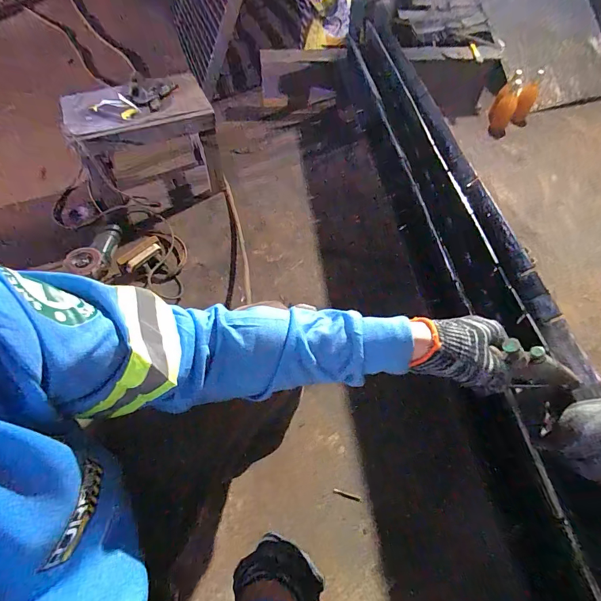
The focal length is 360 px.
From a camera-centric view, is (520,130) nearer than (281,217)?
No

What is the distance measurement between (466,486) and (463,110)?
159.4 cm

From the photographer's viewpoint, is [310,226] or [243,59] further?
[243,59]

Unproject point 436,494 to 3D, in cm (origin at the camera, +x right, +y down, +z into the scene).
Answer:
(27.0, 38.5, 72.0)

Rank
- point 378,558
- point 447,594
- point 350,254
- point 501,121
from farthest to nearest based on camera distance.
point 501,121, point 350,254, point 378,558, point 447,594

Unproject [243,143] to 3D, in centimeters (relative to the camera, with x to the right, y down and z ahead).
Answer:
(-22.5, -62.4, 143.7)

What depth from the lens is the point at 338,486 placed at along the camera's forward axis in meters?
0.76

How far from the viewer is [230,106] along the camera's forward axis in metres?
1.65

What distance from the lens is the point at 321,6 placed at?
1.53 m

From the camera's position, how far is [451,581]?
0.64 meters

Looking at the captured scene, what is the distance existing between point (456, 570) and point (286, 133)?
146.1 centimetres

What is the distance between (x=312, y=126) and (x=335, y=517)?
137.4 cm

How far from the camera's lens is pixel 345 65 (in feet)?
4.71

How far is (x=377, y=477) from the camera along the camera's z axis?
767 mm

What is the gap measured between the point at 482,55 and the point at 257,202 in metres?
1.12

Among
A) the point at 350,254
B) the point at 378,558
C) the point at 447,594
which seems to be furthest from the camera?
the point at 350,254

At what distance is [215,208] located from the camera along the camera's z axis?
1.23 metres

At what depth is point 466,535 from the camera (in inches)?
26.19

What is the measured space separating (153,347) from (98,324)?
1.82 inches

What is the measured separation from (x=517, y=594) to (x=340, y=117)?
1510mm

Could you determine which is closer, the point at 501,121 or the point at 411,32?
the point at 501,121

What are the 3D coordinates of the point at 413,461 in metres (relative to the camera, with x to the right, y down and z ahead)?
(0.237, 0.338, 0.760)

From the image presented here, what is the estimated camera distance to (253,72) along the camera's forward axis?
156.9 centimetres
